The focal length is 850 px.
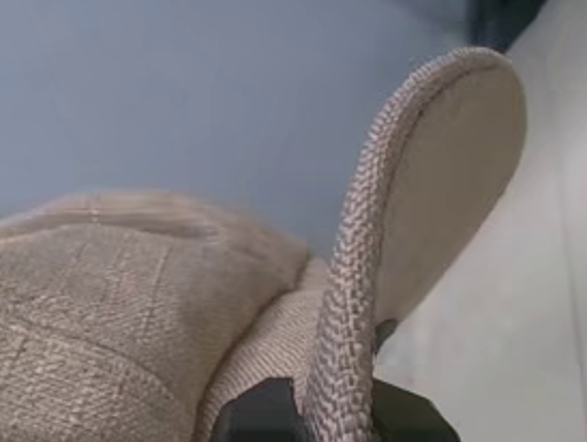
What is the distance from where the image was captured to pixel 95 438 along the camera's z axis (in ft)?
0.328

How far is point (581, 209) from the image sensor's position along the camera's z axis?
0.476 m

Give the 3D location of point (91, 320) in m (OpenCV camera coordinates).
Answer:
(-0.027, 0.013, 0.112)

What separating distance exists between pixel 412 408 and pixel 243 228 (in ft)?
0.239

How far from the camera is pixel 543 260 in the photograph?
1.590 ft

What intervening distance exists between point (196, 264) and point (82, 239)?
17 millimetres

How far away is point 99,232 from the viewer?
0.421 ft

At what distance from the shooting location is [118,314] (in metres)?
0.115

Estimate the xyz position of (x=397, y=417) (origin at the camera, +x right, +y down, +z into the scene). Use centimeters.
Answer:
(1.0, 1.8, 7.7)

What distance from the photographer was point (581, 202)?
0.479 meters

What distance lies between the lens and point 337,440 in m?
0.073

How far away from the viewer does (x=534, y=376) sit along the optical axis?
0.435 meters

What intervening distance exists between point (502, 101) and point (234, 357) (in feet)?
0.167

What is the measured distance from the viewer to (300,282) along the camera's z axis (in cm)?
14.2

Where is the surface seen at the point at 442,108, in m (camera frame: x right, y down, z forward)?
(0.017, -0.013, 0.102)

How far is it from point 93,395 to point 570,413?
33.5cm
